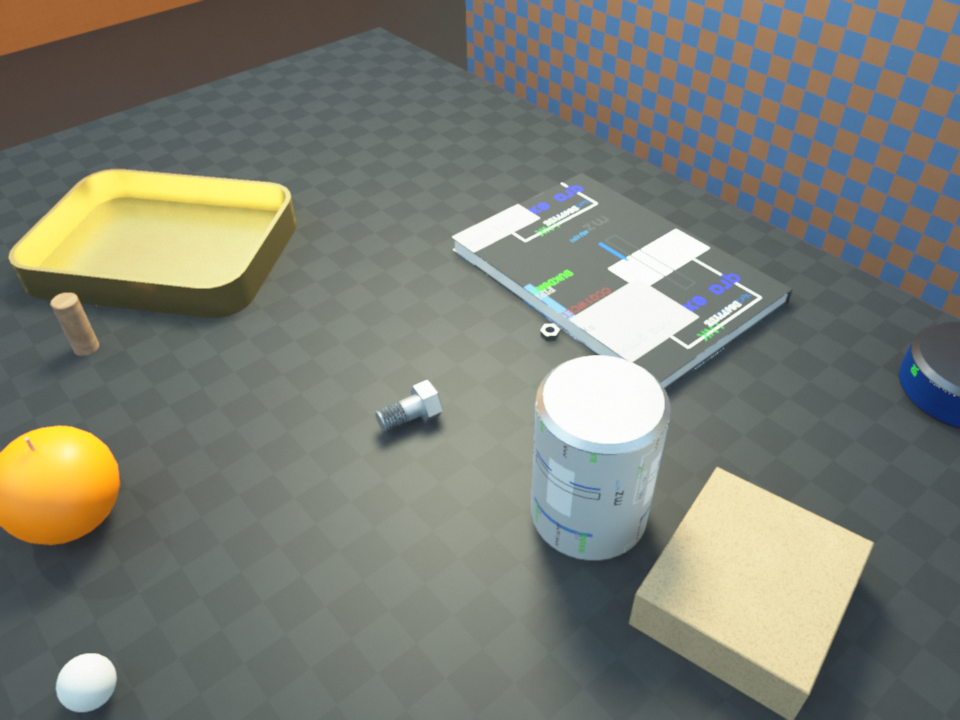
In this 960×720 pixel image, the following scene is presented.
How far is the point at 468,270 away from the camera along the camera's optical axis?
0.71m

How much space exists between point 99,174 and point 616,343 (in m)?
0.52

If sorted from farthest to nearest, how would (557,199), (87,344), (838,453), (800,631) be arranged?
(557,199), (87,344), (838,453), (800,631)

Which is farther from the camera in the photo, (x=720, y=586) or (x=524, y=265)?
(x=524, y=265)

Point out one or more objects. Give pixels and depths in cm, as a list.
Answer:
- can (596, 455): 42.3 cm
- box (752, 590): 44.1 cm

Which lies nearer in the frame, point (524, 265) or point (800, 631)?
point (800, 631)

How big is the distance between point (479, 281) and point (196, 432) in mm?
264

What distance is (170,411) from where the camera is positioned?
592 mm

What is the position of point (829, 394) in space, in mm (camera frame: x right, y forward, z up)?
(258, 594, -25)

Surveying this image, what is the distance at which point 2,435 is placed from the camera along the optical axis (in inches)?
22.75

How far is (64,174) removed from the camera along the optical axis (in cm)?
83.6

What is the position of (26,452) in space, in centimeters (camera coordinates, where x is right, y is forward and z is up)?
(-26.9, 47.8, -5.5)

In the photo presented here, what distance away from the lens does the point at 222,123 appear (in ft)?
2.99

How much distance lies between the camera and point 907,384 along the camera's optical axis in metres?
0.58

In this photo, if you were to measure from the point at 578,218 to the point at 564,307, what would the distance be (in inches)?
5.02

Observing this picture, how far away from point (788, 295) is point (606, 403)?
300mm

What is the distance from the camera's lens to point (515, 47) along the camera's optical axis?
1.15 m

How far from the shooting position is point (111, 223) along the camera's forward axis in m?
0.76
